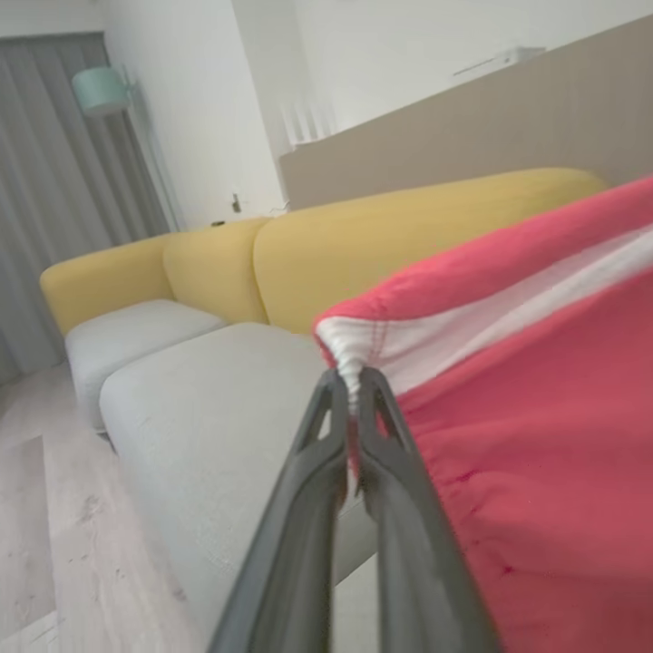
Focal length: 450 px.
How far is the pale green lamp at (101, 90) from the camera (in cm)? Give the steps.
True span ≈ 30.8 cm
Opposite edges: (75, 97), (128, 85)
Span in the image = √((128 − 75)² + (97 − 85)²) = 54 px
Depth = focal length × true span ÷ span in the image = 450 × 30.8 ÷ 54 = 256.7 cm
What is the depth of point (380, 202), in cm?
105.2
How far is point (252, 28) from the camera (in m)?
1.663
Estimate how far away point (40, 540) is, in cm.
121.2
